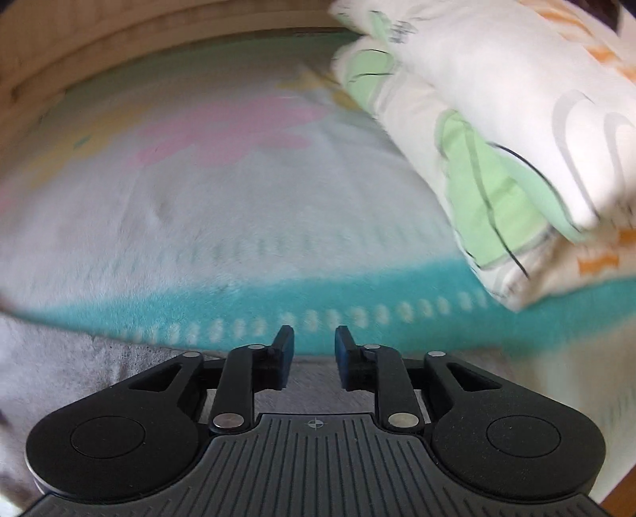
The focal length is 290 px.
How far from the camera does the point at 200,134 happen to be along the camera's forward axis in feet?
1.297

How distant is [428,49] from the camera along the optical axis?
0.598 feet

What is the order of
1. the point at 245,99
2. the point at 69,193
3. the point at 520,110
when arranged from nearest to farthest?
the point at 520,110 → the point at 69,193 → the point at 245,99

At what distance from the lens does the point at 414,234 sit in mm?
255

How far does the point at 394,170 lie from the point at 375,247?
4.74 inches

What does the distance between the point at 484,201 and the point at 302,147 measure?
0.796ft

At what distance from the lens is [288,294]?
8.97 inches

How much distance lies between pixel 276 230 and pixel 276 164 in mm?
110

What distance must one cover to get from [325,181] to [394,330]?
0.593ft

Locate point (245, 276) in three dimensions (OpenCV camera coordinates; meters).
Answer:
(-0.054, 0.004, 0.240)

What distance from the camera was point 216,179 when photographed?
0.322m

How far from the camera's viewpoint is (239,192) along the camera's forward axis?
0.305 metres

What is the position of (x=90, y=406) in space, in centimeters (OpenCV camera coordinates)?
(-5.4, 3.3, 5.3)

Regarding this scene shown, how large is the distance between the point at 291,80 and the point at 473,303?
557mm

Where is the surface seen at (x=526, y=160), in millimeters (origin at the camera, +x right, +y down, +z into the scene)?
(120, -62, 125)

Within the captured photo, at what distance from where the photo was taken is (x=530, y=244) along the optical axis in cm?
15.3

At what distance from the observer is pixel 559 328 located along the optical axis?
7.32 inches

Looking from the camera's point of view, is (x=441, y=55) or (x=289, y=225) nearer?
(x=441, y=55)

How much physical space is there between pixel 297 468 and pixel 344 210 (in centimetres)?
25.7

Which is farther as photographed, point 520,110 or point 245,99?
point 245,99

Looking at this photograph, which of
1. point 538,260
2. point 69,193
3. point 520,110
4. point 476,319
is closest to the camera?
point 520,110

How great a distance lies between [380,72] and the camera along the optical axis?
1.039 feet

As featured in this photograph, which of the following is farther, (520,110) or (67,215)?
(67,215)
